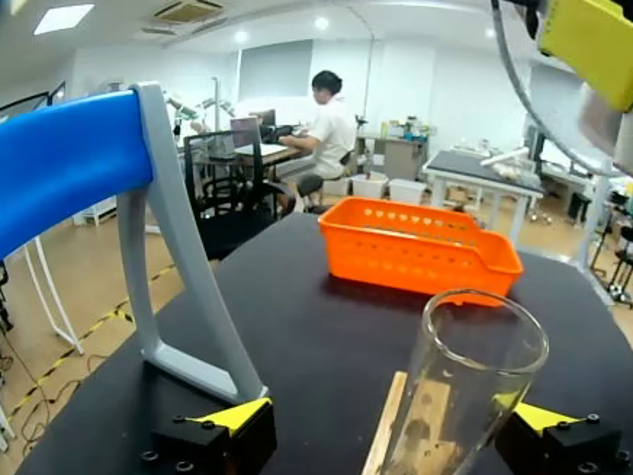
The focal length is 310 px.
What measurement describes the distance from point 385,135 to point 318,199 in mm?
1490

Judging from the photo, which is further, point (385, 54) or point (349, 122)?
point (385, 54)

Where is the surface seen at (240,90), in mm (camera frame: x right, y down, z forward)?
(-1703, -3069, 5811)

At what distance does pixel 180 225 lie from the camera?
0.195 metres

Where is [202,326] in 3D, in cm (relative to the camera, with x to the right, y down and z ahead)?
(-14.7, 10.4, 35.9)

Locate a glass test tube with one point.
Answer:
[452,416]

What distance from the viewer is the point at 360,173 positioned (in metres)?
4.028

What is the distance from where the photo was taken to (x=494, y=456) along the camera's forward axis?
17.5 cm

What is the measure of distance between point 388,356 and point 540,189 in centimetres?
168.1

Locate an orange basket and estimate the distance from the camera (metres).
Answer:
[415, 252], 0.388 metres

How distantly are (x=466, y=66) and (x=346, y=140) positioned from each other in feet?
10.876

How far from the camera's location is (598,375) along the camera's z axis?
23.1 centimetres

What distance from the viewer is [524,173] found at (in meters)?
1.599

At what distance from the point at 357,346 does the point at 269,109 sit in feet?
19.703

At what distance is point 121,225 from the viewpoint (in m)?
0.226

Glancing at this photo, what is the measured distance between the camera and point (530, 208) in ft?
12.128

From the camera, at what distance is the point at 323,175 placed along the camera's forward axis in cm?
248.9

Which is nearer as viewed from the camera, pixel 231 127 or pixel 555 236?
pixel 231 127

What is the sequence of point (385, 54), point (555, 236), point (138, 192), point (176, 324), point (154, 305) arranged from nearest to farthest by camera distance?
point (138, 192)
point (176, 324)
point (154, 305)
point (555, 236)
point (385, 54)
